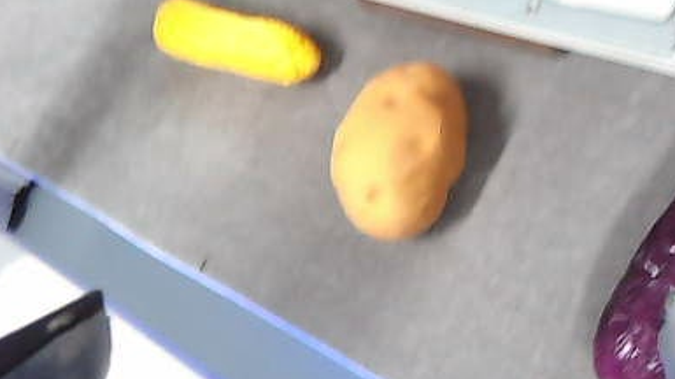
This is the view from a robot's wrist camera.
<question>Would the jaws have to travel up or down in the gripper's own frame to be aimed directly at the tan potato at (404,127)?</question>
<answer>down</answer>
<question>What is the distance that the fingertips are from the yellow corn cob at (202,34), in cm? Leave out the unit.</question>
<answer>39.8</answer>
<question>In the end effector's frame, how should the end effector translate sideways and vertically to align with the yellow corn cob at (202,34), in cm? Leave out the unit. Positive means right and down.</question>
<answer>-11.7, 3.5</answer>
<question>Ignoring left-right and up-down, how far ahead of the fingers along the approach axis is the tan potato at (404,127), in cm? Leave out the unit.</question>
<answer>24.3</answer>
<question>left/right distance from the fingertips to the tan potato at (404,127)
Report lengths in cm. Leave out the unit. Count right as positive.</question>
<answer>0.8</answer>
